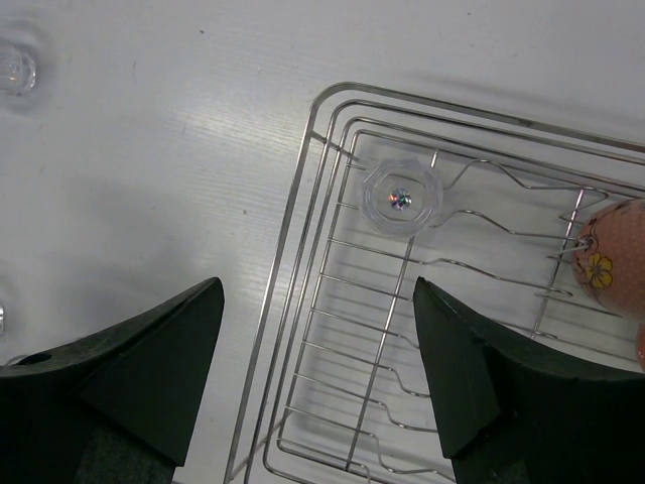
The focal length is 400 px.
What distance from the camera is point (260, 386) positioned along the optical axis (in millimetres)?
368

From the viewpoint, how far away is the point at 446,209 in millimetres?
325

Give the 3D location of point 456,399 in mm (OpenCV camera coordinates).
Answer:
(32, 40, 99)

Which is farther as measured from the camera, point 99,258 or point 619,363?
point 99,258

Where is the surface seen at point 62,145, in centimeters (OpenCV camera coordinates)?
(-25.3, -8.9, 37.0)

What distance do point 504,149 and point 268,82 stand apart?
20.2 centimetres

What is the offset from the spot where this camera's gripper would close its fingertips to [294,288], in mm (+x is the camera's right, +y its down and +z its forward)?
(-26, 25, 204)

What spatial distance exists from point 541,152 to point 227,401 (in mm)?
352

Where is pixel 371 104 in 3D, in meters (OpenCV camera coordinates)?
(0.033, -0.110, 0.322)

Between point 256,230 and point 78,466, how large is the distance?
0.286m

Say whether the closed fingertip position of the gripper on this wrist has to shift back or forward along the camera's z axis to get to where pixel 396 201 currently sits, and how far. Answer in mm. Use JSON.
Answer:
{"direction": "forward", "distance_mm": 94}

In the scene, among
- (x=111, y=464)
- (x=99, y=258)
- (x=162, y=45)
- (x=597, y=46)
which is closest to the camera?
(x=111, y=464)

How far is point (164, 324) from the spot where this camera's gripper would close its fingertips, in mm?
61

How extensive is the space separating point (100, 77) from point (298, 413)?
359mm

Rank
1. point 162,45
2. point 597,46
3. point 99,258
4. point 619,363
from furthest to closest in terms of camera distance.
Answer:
1. point 99,258
2. point 162,45
3. point 619,363
4. point 597,46

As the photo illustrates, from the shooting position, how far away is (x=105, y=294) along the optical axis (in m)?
0.382

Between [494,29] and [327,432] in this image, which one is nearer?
[494,29]

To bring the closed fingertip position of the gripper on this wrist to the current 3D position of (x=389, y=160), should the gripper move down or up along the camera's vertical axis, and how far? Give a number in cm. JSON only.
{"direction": "up", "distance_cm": 6.6}

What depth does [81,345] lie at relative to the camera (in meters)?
0.086

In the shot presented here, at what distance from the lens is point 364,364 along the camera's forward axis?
35.0cm

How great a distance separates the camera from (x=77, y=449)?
6.8cm

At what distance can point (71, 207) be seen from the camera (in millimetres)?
376

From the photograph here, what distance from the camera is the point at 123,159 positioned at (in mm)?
363

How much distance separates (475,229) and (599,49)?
162 mm

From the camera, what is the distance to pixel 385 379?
1.145ft

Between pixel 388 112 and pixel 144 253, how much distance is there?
0.839 ft

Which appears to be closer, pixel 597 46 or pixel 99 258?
pixel 597 46
